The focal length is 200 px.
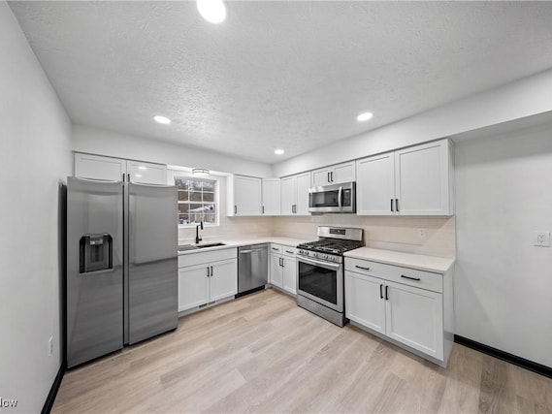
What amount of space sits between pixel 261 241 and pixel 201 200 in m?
1.40

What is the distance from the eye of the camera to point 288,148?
11.3 ft

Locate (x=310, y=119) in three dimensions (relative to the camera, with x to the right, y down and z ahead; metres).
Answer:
(0.41, -1.04, 2.42)

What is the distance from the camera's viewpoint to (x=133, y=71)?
5.04 feet

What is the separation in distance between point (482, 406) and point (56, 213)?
3.79 meters

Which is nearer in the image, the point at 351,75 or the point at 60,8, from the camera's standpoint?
the point at 60,8

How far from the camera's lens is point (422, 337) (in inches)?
78.1

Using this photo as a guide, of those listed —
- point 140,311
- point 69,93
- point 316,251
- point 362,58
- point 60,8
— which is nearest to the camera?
point 60,8

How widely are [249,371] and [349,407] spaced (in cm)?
86

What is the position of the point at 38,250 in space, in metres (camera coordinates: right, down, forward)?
(-1.67, 0.31, 1.40)

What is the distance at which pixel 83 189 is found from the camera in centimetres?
195

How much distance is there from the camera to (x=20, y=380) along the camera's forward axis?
1.14m

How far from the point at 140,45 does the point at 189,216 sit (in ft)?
9.08

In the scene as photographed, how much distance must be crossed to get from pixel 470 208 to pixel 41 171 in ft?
12.9

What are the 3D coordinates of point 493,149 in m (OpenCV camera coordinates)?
(2.23, -0.59, 2.12)

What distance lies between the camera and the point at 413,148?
2375 millimetres

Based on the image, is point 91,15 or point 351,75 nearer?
point 91,15

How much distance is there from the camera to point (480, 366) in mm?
1929

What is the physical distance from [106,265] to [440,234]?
373 centimetres

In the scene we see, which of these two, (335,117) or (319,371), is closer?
(319,371)

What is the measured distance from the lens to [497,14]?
3.80 ft

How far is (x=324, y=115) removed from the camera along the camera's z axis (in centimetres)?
233

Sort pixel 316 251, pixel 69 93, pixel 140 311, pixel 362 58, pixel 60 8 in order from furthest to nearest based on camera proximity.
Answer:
pixel 316 251 → pixel 140 311 → pixel 69 93 → pixel 362 58 → pixel 60 8
